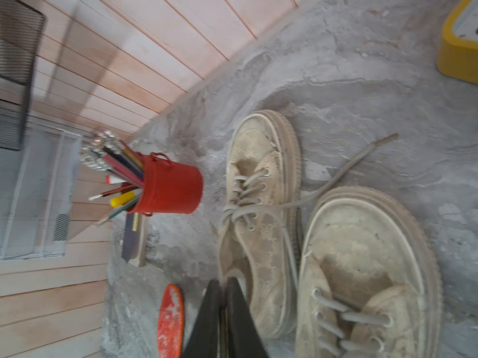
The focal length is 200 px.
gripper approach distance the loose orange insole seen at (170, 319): 16.6 cm
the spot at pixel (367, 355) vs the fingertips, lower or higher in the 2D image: lower
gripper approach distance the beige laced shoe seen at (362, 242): 6.3 cm
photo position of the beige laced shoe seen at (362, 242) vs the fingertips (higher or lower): higher
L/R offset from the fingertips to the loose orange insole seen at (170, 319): left 10.5 cm
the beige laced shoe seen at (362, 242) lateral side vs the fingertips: right
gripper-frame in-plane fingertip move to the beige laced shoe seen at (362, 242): right 11.2 cm; down 3.1 cm
